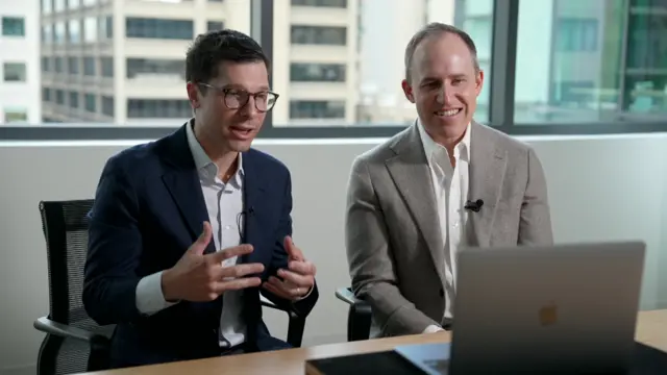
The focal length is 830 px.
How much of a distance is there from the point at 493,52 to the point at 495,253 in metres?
3.17

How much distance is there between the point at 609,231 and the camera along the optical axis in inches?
175

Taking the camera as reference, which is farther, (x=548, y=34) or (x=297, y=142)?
(x=548, y=34)

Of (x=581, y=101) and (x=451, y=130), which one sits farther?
(x=581, y=101)

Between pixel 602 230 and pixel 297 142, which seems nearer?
pixel 297 142

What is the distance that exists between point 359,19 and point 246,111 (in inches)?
90.2

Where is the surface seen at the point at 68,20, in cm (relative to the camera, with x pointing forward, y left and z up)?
(364, 117, 74)

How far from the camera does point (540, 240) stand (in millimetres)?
2520

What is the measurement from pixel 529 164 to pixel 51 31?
2.18 metres

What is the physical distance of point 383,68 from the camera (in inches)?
170

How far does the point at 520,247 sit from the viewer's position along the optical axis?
139cm

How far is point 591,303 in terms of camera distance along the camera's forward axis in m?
1.44

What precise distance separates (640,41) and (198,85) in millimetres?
3403

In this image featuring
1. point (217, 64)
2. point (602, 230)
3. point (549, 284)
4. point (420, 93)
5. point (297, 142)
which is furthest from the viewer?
point (602, 230)

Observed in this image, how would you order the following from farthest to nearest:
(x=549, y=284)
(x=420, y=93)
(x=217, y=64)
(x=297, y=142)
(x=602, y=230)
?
(x=602, y=230) > (x=297, y=142) > (x=420, y=93) > (x=217, y=64) > (x=549, y=284)

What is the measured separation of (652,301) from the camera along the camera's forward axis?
456cm

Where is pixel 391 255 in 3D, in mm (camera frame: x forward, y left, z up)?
(2428, -170, -201)

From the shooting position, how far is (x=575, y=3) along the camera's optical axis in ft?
15.1

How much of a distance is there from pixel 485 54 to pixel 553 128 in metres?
0.54

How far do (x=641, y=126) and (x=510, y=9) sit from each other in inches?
40.5

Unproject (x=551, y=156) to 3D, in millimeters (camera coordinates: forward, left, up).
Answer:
(4207, -1113, 157)

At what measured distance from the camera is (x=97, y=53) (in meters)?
3.71

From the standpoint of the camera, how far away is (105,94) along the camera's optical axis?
12.3ft
